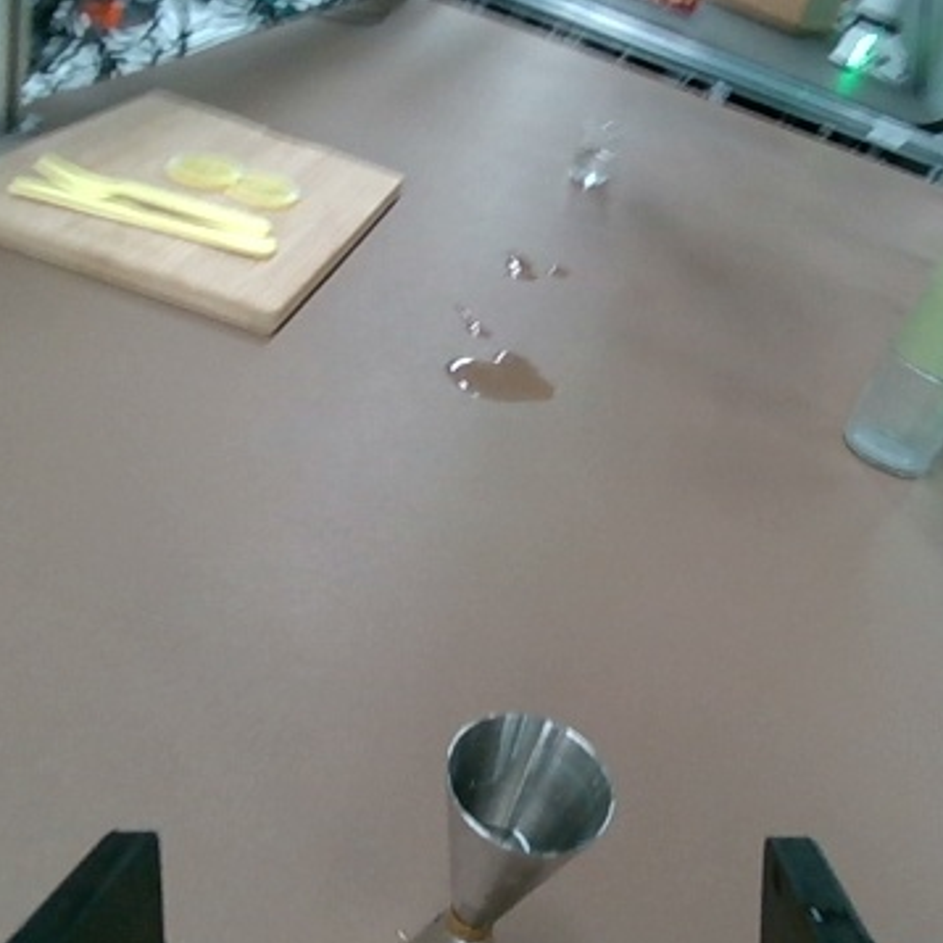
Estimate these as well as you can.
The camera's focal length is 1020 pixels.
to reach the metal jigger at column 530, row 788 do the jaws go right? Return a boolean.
True

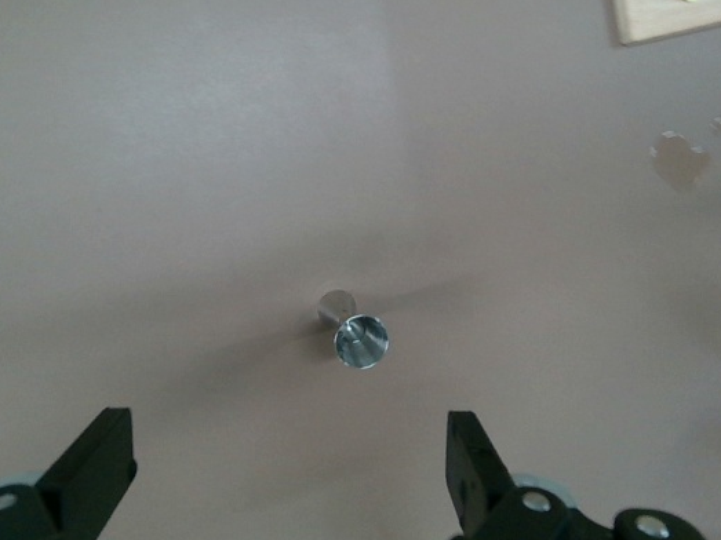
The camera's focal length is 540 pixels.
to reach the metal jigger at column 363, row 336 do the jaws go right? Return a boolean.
True

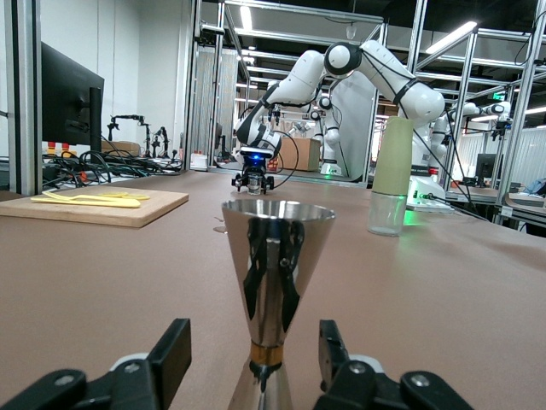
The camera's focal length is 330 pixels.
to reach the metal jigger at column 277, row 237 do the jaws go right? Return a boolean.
True

